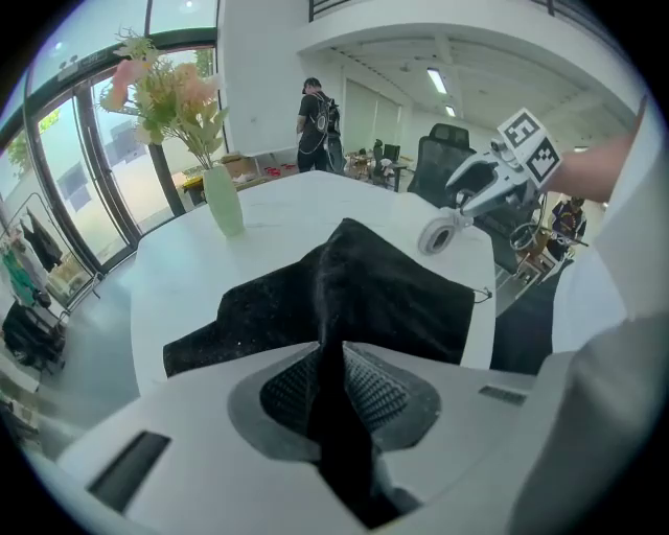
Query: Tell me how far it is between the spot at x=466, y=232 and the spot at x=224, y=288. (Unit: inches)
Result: Approximately 20.6 inches
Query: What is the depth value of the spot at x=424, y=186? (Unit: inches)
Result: Approximately 47.7 inches
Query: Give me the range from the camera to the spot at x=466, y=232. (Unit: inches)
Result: Approximately 13.1 inches
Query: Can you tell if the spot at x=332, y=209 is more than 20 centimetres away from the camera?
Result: Yes
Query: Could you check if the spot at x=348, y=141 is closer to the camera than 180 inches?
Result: Yes
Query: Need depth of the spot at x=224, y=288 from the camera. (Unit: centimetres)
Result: Approximately 18.8 centimetres
